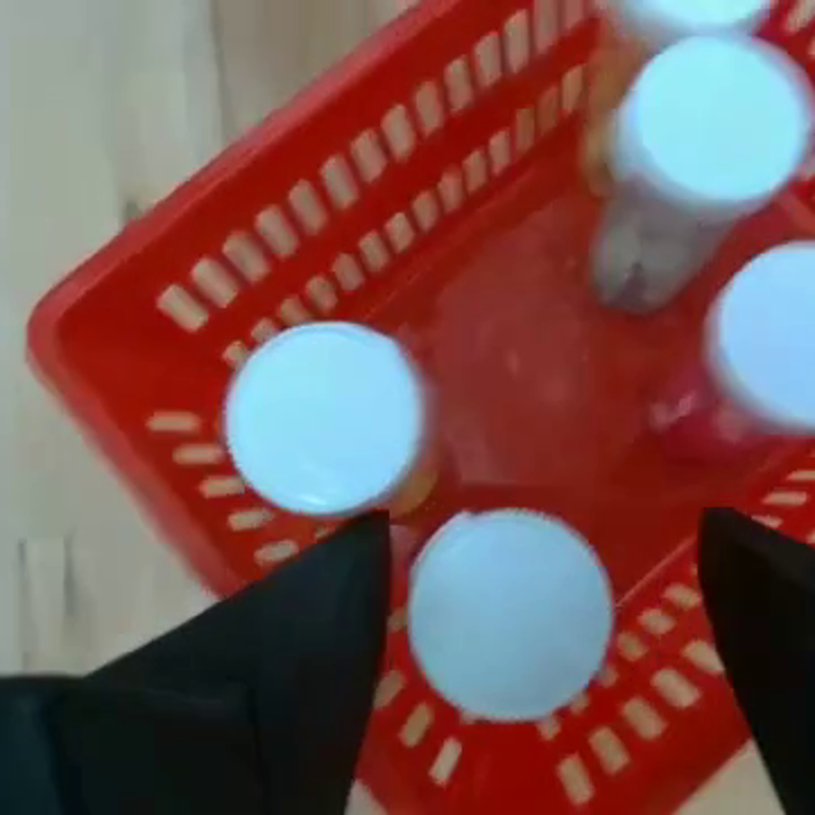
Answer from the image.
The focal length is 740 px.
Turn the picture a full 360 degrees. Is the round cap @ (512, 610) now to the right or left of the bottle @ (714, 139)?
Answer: left
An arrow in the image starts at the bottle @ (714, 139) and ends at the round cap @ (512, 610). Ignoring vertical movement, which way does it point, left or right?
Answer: left
